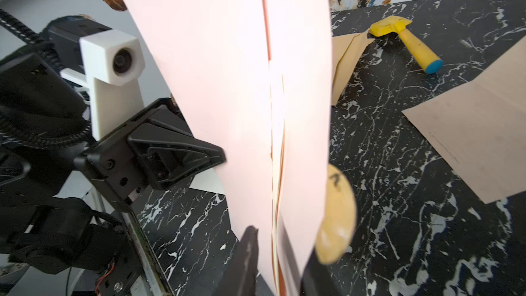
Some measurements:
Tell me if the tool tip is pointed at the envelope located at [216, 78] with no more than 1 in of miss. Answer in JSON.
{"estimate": false}
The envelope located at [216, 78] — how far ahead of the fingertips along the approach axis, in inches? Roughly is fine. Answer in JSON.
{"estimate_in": 3}
